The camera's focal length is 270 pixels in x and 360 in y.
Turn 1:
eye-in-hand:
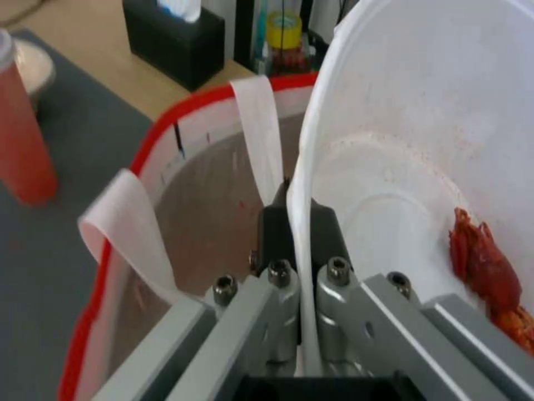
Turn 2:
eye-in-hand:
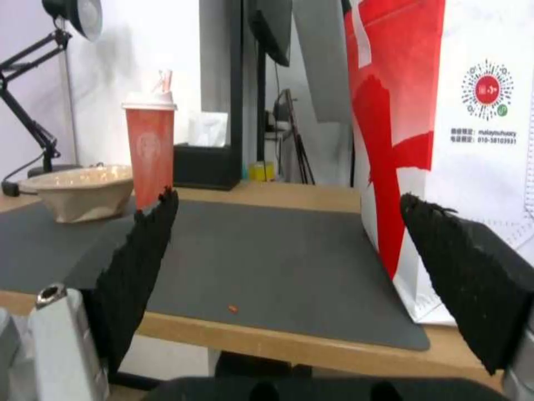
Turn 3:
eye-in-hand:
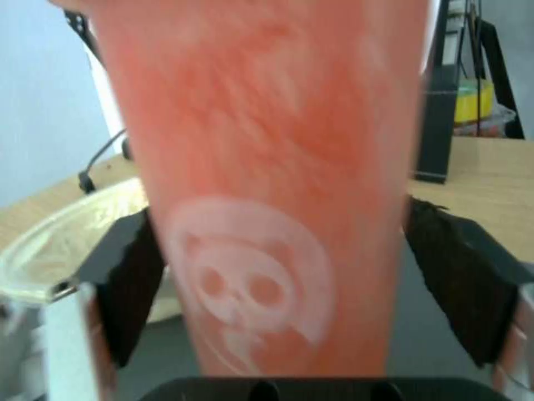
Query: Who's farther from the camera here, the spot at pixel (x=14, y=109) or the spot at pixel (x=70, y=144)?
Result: the spot at pixel (x=70, y=144)
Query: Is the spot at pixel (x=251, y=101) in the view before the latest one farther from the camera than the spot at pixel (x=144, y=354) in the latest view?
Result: yes
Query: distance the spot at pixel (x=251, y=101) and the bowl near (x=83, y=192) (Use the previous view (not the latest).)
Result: about 104.5 centimeters
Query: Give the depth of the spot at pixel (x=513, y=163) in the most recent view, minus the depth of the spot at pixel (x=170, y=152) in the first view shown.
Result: 20.3 centimeters
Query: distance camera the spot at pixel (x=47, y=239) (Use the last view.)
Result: about 23.5 centimeters
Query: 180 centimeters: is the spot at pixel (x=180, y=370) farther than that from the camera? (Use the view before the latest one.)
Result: no
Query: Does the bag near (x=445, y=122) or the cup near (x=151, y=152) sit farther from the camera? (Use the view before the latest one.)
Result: the cup
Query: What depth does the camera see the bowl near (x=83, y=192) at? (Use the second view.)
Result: about 51.3 centimeters
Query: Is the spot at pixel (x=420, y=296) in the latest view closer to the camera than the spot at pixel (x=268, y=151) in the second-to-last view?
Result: yes
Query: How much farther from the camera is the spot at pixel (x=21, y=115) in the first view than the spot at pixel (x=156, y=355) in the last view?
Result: 13.9 centimeters
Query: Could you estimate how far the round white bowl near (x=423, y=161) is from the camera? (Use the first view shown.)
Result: about 20.9 centimeters
